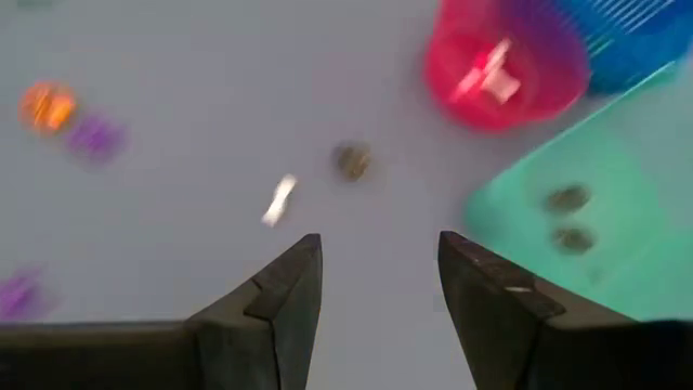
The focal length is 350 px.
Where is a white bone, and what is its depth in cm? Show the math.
Position in the image: (279, 200)
Edges: (268, 224), (290, 175)
Apparent size = √((290 - 268)² + (224 - 175)²) = 54 px
Actual size ≈ 3.5 cm
Distance = focal length × actual size / apparent size = 350 × 3.5 / 54 = 22.7 cm
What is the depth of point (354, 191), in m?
0.238
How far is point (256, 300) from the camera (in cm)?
6.6
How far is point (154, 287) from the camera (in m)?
0.196
